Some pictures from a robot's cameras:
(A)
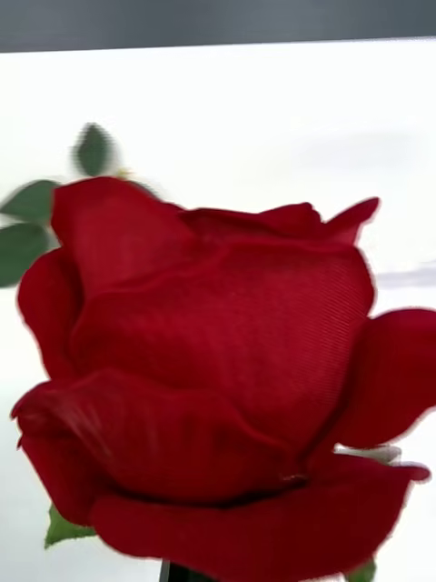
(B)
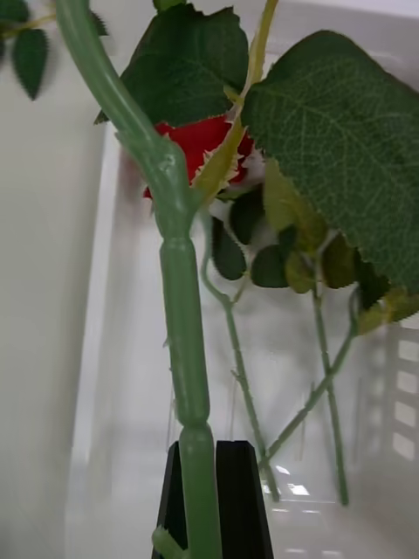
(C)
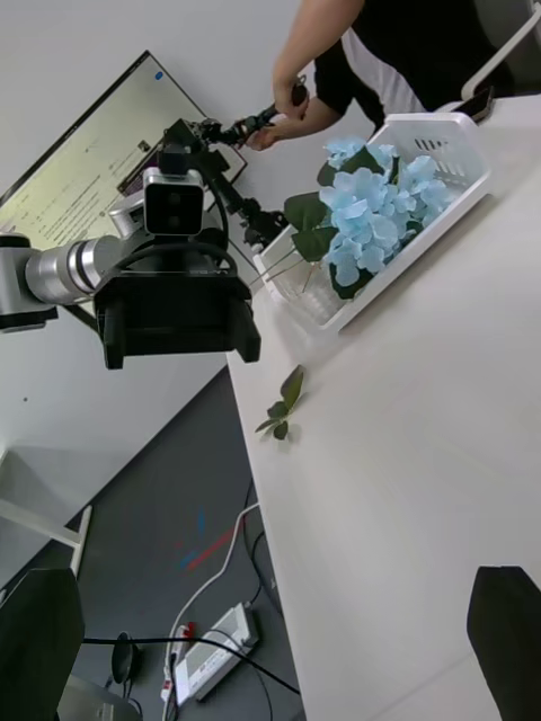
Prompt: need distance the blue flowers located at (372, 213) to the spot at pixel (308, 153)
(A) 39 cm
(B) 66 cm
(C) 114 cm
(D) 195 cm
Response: (D)

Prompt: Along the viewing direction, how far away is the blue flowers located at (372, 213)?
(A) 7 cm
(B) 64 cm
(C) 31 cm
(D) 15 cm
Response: (B)

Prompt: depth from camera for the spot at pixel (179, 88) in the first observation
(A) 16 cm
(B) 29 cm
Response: (B)

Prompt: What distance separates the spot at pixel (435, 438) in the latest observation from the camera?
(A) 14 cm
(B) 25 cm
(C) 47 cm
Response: (C)

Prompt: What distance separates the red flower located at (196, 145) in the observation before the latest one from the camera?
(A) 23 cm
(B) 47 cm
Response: (A)

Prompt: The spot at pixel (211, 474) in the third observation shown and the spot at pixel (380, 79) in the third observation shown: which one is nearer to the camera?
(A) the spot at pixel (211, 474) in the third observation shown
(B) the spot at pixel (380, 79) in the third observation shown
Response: (B)

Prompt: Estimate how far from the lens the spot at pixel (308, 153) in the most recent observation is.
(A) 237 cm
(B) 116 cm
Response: (A)

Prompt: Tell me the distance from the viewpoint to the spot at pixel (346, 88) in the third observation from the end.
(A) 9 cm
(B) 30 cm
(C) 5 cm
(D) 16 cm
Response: (B)

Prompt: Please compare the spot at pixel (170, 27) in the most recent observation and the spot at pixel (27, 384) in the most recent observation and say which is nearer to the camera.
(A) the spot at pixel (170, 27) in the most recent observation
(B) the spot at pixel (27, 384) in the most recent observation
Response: (A)

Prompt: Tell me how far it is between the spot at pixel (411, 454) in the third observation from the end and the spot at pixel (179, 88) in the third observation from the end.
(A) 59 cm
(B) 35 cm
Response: (B)

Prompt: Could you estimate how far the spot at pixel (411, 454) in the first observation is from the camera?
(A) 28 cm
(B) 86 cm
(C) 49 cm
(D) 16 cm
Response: (A)

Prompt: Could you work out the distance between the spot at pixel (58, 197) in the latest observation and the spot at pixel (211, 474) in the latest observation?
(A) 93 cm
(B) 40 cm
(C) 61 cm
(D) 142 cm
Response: (D)

